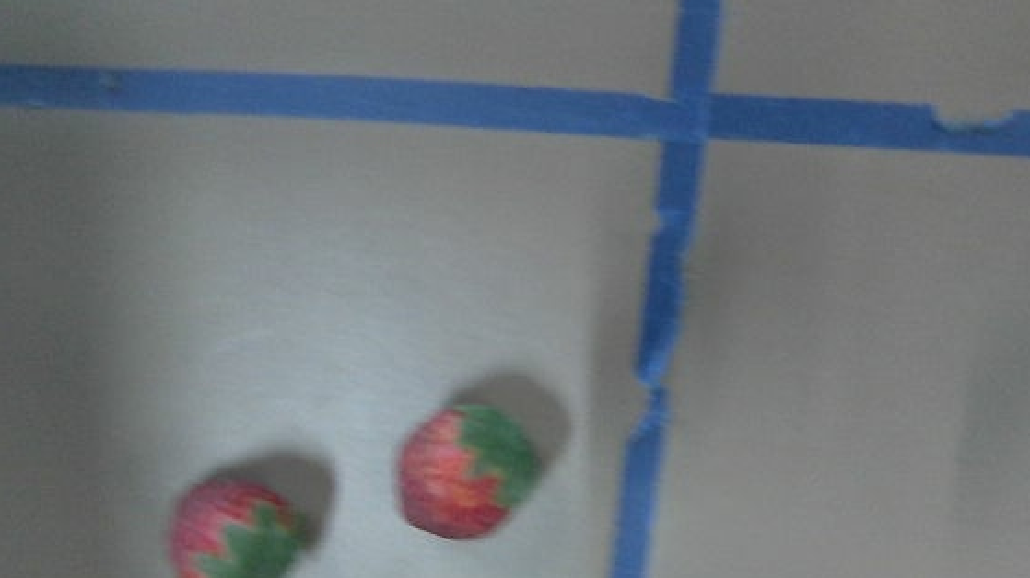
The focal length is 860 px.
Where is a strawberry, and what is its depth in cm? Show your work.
Position in the image: (465, 462)
Edge pixels: (411, 523), (513, 422)
Size in the image = √((513 − 411)² + (523 − 422)²) = 144 px
Actual size ≈ 3.3 cm
Depth = focal length × actual size / size in the image = 860 × 3.3 / 144 = 19.7 cm
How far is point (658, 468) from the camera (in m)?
0.214
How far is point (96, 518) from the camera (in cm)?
23.6
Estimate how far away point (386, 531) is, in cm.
22.7
